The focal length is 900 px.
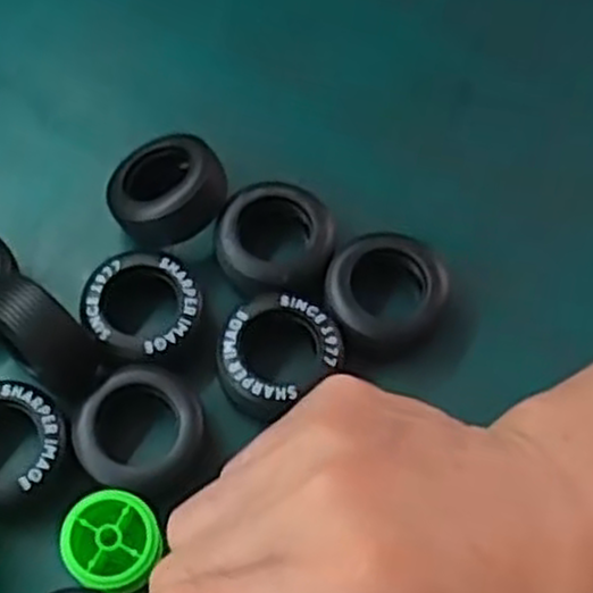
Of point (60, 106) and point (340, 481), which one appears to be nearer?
point (340, 481)

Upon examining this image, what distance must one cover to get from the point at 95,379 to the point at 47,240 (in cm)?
8.6

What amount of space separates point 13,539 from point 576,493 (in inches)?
8.08

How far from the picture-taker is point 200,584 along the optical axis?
0.218 metres

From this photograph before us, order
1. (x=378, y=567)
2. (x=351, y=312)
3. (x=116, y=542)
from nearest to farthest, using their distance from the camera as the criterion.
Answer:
(x=378, y=567) → (x=116, y=542) → (x=351, y=312)

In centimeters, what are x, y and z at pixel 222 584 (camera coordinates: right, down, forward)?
(-1.8, 6.9, 21.4)

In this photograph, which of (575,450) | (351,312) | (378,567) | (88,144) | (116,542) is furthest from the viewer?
(88,144)

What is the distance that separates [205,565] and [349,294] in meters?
0.165

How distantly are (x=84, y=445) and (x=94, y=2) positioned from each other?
237 millimetres

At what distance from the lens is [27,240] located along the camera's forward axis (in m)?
0.391

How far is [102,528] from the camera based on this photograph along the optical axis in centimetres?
31.3

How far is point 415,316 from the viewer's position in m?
0.368

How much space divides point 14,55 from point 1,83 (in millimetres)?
18

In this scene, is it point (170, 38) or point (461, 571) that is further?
point (170, 38)

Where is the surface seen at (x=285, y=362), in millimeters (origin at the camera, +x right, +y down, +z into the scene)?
(-5, 28, 372)

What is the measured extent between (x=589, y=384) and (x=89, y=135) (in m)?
0.254

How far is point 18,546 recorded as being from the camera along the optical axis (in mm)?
330

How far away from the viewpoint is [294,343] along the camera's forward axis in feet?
1.222

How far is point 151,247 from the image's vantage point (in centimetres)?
37.3

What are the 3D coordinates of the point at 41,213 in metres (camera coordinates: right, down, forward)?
(-0.114, -0.037, 0.396)

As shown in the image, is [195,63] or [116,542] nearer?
[116,542]

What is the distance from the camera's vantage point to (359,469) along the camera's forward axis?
222 mm

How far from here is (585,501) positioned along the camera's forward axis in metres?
0.242
